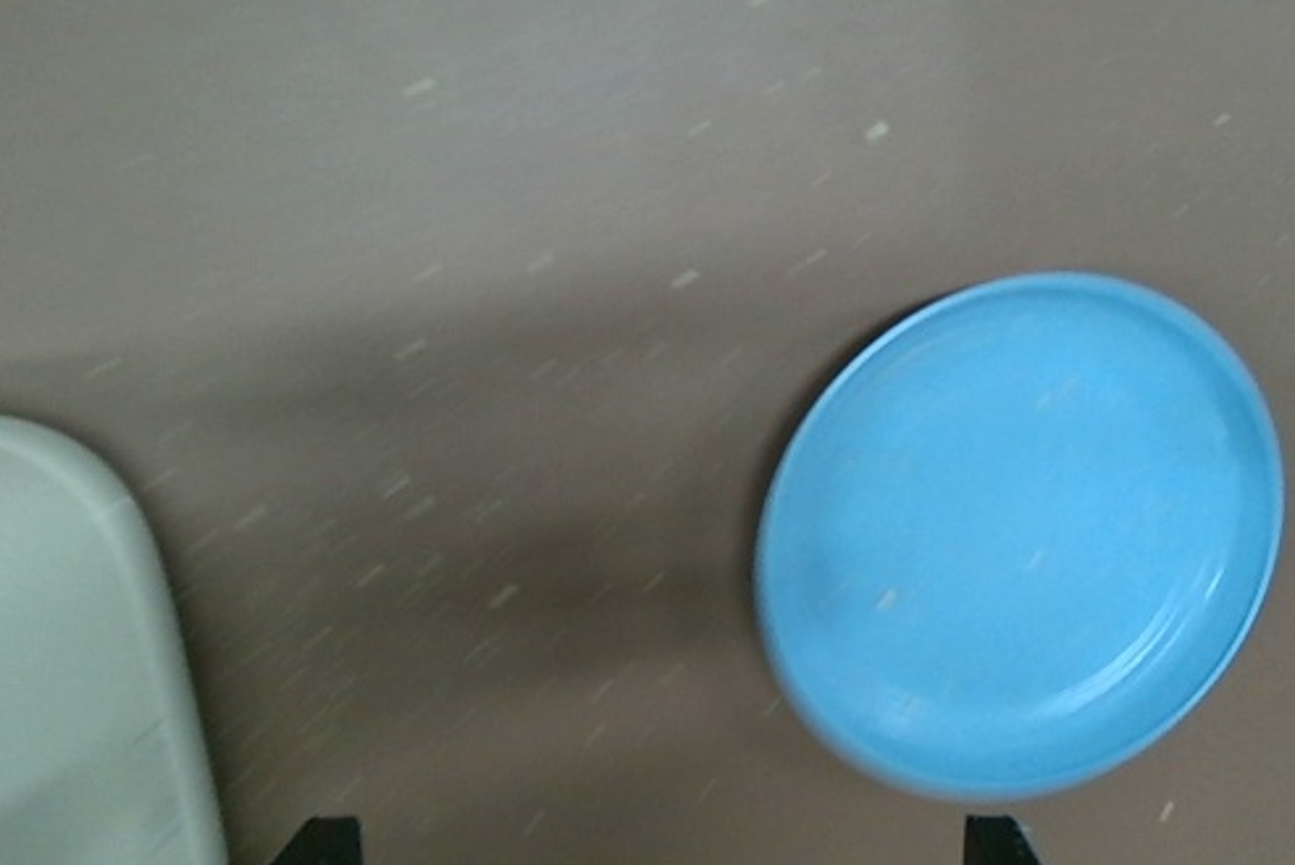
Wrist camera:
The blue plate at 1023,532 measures 20.2cm across.
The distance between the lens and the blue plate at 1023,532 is 38.6cm.
